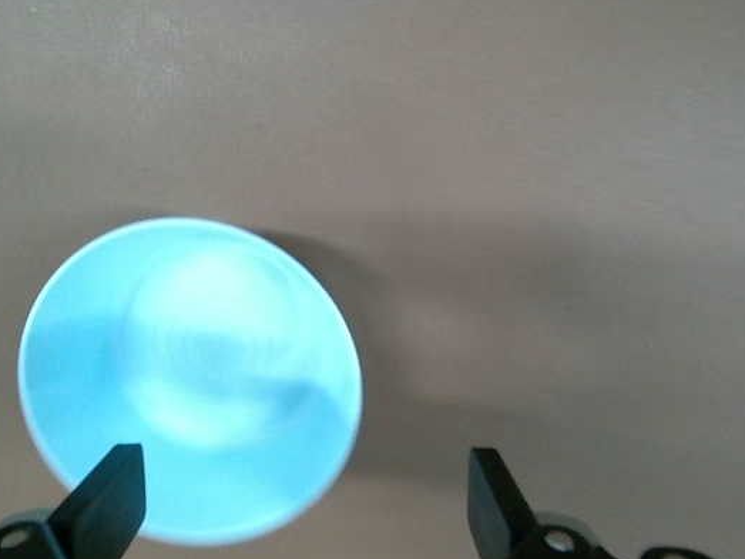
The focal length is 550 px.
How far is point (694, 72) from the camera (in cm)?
20.9
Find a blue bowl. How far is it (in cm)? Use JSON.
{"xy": [181, 338], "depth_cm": 22.8}
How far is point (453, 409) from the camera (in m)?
0.232
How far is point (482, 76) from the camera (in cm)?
21.1
